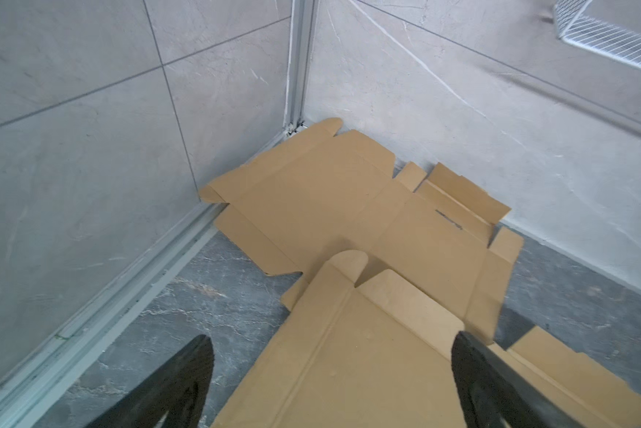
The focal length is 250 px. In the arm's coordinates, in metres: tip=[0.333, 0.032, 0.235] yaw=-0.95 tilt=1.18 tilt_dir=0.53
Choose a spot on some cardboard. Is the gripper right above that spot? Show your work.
Cardboard: pixel (315, 199)
Where the gripper would land: (285, 404)
Offset right in the picture ≈ 0.020 m
Offset up in the picture ≈ 0.266 m
Picture right, in the arm's axes = (cos(yaw), sin(yaw)) = (cos(-0.95), sin(-0.95)) = (0.582, -0.813)
Picture up, in the arm's axes = (-sin(yaw), cos(yaw)) = (0.813, 0.582)
Move = offset right × picture right + offset up × picture up = 0.020 × (0.582, -0.813) + 0.266 × (0.813, 0.582) = (0.228, 0.139) m
Target = tip + move = (0.333, 0.032) + (0.228, 0.139) = (0.561, 0.171) m
Length of the move = √(0.228² + 0.139²) = 0.267 m
Lined up (within 0.02 m)? 0.267 ≥ 0.02, so no
